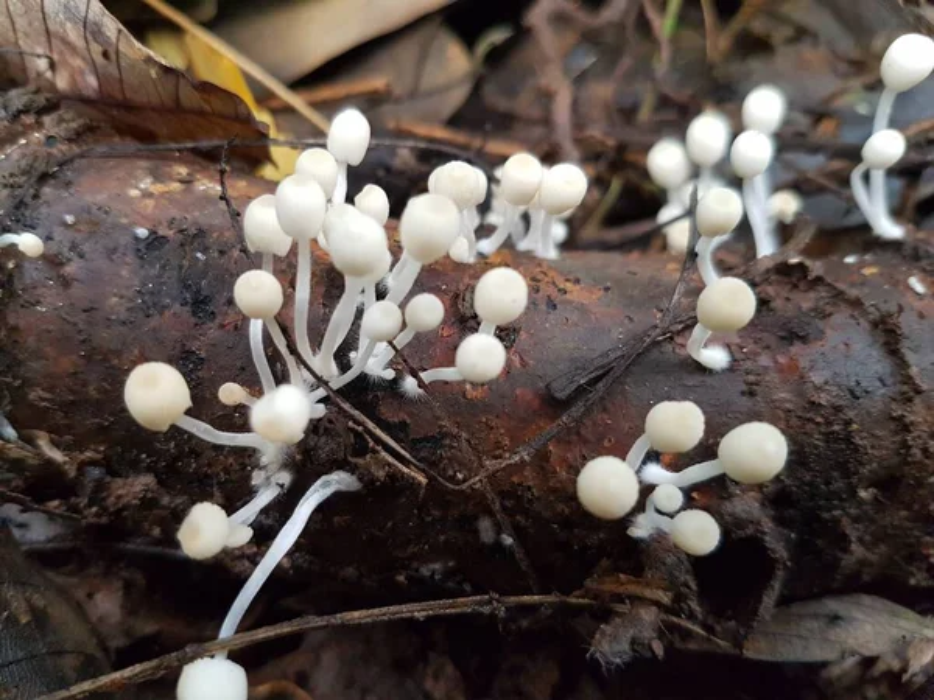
The distance between the camera and the mushroom stem located at 284,546 comes out to 13.8 cm.
The mushroom cluster located at 668,486 lies at roughly 13.8 cm from the camera.
The estimated depth of the white mushroom cap located at 156,395 from the camera is 12.3 cm.
From the lens, the spot at pixel 346,257 is about 12.5 cm away.
The camera is separated from the spot at pixel 69,448 by 14.5 cm.
From the lens, the spot at pixel 875,450 is about 14.5 cm away.
